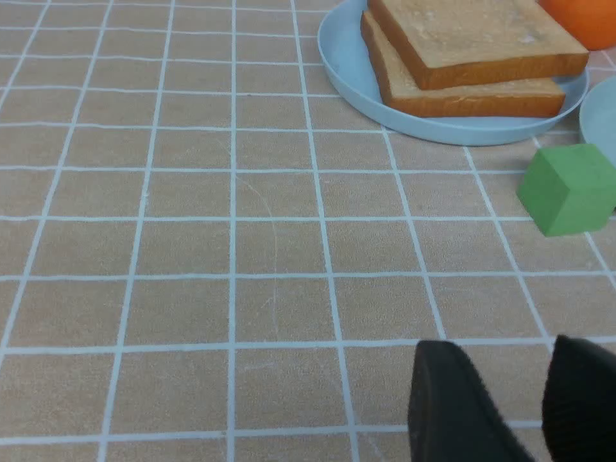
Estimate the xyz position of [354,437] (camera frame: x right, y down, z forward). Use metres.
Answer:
(0.018, 0.079, 0.223)

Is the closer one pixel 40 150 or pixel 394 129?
pixel 40 150

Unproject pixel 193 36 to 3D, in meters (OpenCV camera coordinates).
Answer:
(-0.085, -0.144, 0.429)

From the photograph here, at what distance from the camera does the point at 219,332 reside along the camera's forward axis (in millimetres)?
250

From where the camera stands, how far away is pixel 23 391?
0.22m

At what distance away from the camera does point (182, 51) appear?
0.41 m

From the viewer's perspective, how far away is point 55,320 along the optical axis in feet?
0.81

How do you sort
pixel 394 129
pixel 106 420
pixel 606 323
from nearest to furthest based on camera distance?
1. pixel 106 420
2. pixel 606 323
3. pixel 394 129

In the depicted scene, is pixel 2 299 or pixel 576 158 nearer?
pixel 2 299

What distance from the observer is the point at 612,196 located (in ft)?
1.00

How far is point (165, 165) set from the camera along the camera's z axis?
0.33m

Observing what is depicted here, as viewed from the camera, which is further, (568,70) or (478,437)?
(568,70)

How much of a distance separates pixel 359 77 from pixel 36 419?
0.29 m

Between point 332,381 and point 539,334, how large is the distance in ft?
0.33

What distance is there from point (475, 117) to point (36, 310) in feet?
0.93

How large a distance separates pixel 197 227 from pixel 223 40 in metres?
0.19

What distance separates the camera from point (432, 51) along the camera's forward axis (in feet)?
1.22

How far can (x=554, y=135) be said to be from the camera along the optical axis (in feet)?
1.24

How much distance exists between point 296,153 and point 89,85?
0.480 feet

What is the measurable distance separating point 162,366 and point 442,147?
0.22 metres

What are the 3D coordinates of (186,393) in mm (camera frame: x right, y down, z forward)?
(-48, 65, 228)

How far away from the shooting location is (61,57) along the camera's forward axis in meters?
0.39

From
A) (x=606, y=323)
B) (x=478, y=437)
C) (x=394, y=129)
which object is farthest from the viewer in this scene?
(x=394, y=129)
